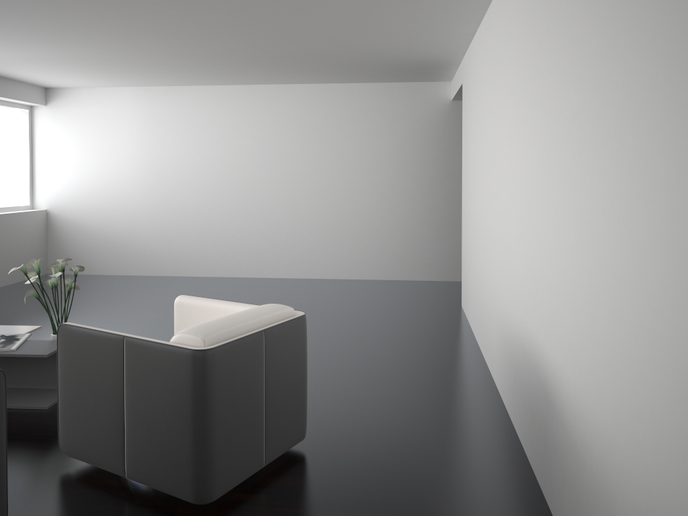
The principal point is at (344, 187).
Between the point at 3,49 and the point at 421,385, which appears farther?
the point at 3,49

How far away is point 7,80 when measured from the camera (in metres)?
7.16

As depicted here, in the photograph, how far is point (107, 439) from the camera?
8.38 feet

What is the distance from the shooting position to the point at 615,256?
1640mm

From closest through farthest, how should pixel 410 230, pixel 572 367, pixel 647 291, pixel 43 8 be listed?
pixel 647 291
pixel 572 367
pixel 43 8
pixel 410 230

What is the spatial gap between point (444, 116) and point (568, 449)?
5.62 metres

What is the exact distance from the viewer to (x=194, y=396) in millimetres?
2294

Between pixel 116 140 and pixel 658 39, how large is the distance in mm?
7483

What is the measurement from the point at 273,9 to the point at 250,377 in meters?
2.65

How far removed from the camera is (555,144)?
2.28 metres

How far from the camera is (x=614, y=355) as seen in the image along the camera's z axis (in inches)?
64.7

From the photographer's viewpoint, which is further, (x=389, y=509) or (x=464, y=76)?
(x=464, y=76)

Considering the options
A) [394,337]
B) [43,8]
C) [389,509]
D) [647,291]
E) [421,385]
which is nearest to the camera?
[647,291]

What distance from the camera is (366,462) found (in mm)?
2751

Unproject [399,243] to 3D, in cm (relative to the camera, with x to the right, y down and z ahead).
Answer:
(70, 72, 749)

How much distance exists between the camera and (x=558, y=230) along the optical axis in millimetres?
2242

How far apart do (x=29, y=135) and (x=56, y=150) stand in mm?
413

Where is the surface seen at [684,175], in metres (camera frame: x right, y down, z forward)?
(0.71, -0.02, 1.23)

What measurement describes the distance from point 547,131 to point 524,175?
50 centimetres

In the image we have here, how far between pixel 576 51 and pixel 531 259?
42.1 inches

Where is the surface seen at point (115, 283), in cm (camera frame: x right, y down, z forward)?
(-283, 119, 731)

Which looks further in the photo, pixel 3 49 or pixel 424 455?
pixel 3 49

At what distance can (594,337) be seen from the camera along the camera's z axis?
1819 millimetres
